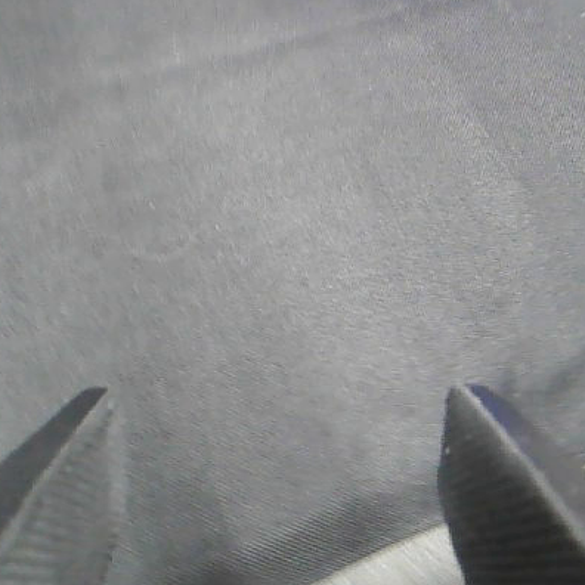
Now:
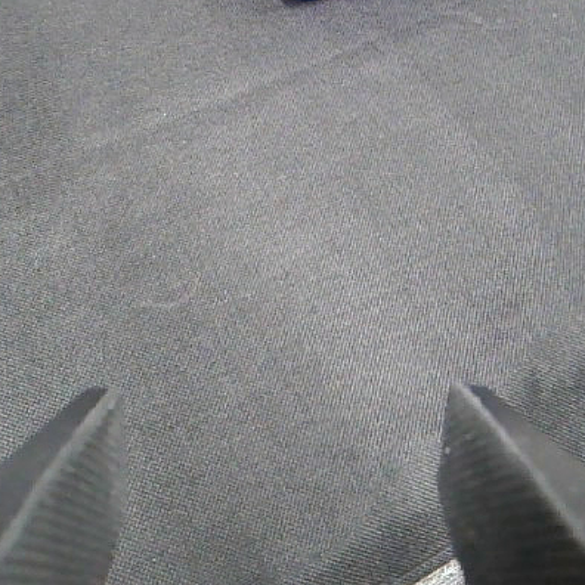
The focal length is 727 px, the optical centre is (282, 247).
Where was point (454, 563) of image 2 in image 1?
[407, 544]
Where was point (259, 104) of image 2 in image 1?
[276, 62]
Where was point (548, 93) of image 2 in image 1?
[565, 95]
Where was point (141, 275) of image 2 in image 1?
[136, 223]
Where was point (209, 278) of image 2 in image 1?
[204, 235]
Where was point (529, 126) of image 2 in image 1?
[542, 126]
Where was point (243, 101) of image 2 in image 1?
[260, 56]
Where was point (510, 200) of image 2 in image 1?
[512, 198]
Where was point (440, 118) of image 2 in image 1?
[456, 105]
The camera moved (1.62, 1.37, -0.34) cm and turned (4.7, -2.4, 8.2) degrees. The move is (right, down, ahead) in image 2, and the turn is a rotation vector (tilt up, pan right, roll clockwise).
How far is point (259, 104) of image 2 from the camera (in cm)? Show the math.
In image 1: (276, 62)
Lens distortion: small
Corrected for the turn = (276, 62) rotated by (-4.7, 2.4, -8.2) degrees = (285, 125)
Parallax in x = 285 - 259 = 26 px
Pixels from centre = 285 - 282 = 3 px
Depth = (focal length * move right - pixels from centre * move ahead) / parallax = (727 * 1.62 - 3 * (-0.34)) / 26 = (1177.74 - (-1.02)) / 26 = 1178.76 / 26 = 45.3 cm
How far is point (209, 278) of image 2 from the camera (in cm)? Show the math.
In image 1: (204, 235)
Lens distortion: small
Corrected for the turn = (204, 235) rotated by (-4.7, 2.4, -8.2) degrees = (238, 304)
Parallax in x = 238 - 209 = 29 px
Pixels from centre = 238 - 282 = -44 px
Depth = (focal length * move right - pixels from centre * move ahead) / parallax = (727 * 1.62 - (-44) * (-0.34)) / 29 = (1177.74 - 14.96) / 29 = 1162.78 / 29 = 40.1 cm
